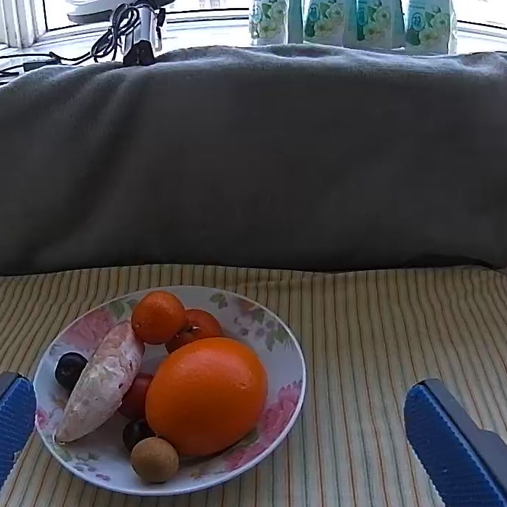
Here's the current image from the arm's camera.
If you stood in front of the camera, facing it, which way, right or left, would you turn your head to look straight at the smaller orange at (159, 316)?
Right
Hit the floral plate at (98, 457) sideways toward the farthest side edge of the frame. Which way is that, right or left?
Right
If the photo were mistakenly rotated 180 degrees and then flipped left-to-right, which side of centre would the floral plate at (98, 457) be on, right or left?
Left
